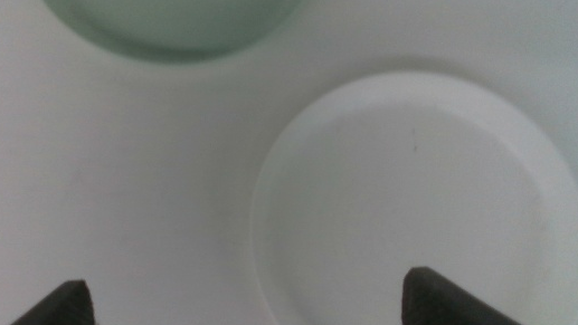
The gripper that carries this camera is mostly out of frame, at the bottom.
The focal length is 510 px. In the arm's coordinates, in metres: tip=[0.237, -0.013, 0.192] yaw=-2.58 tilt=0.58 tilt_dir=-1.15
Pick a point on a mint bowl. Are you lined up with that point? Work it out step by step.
Mint bowl: pixel (171, 12)
Going straight down, the gripper lands at: (219, 300)
Gap right in the image ~ -0.028 m
Gap up in the image ~ 0.179 m
Image right, in the arm's axes = (cos(yaw), sin(yaw)) = (cos(-2.58), sin(-2.58)) = (-0.846, -0.533)
Image up, in the arm's axes = (-sin(yaw), cos(yaw)) = (0.533, -0.846)
Move = gap right * image right + gap up * image up = -0.028 * (-0.846, -0.533) + 0.179 * (0.533, -0.846) = (0.119, -0.137) m
New position = tip + move = (0.237, -0.013) + (0.119, -0.137) = (0.356, -0.150) m
Distance to move = sqrt(0.119**2 + (-0.137)**2) = 0.181 m
Lined up (within 0.02 m)? 0.181 >= 0.02, so no
